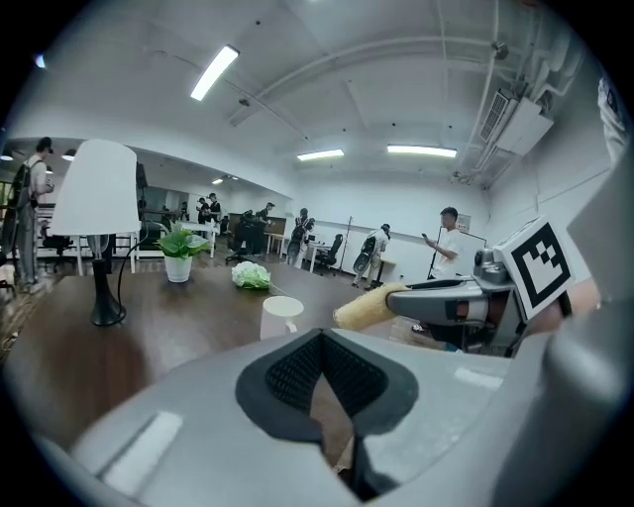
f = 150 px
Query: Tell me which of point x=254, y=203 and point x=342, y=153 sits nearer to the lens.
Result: Point x=342, y=153
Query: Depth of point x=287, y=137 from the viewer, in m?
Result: ~3.27 meters
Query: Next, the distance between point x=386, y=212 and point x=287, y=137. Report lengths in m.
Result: ~3.26 meters
